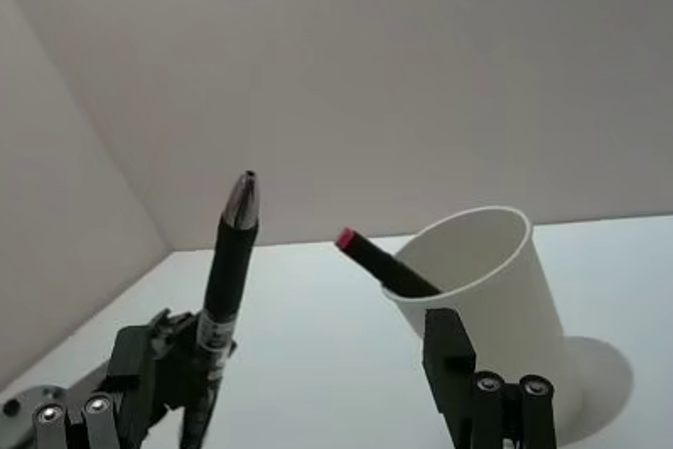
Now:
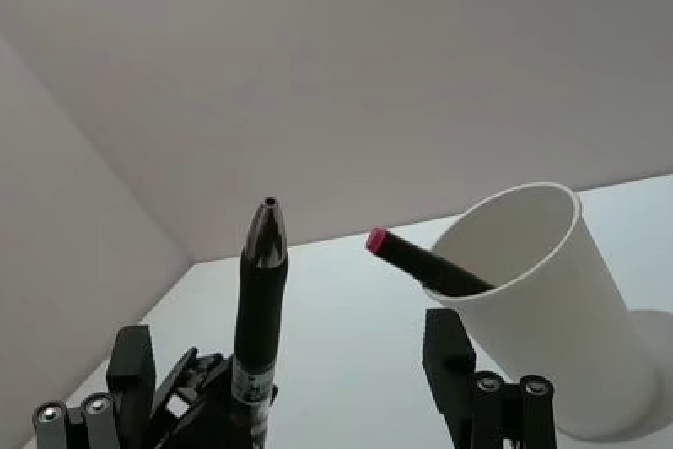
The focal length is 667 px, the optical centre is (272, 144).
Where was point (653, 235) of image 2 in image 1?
[600, 268]
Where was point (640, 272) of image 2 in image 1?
[583, 300]
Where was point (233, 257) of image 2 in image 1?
[209, 248]
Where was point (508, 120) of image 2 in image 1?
[483, 147]
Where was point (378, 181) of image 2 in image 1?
[356, 190]
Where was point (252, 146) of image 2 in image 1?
[241, 142]
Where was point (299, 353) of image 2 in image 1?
[261, 343]
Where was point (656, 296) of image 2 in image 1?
[594, 323]
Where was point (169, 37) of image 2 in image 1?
[176, 29]
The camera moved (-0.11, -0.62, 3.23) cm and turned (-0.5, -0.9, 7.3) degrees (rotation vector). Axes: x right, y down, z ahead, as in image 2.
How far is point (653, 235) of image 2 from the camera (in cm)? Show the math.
Match in image 1: (600, 268)
Lens distortion: small
With the camera's turn undone = (600, 268) rotated by (0.5, 0.9, -7.3) degrees = (626, 219)
Disparity in x = 626 - 653 = -27 px
Pixels from centre = 626 - 272 = 354 px
Depth = (focal length * move right - pixels from centre * move ahead) / disparity = (667 * (-0.11) - 354 * 3.23) / (-27) = (-73.37 - 1143.42) / (-27) = -1216.79 / (-27) = 45.1 cm
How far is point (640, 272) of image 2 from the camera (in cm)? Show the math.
Match in image 1: (583, 300)
Lens distortion: small
With the camera's turn undone = (583, 300) rotated by (0.5, 0.9, -7.3) degrees = (612, 253)
Disparity in x = 612 - 640 = -28 px
Pixels from centre = 612 - 272 = 340 px
Depth = (focal length * move right - pixels from centre * move ahead) / disparity = (667 * (-0.11) - 340 * 3.23) / (-28) = (-73.37 - 1098.2) / (-28) = -1171.57 / (-28) = 41.8 cm
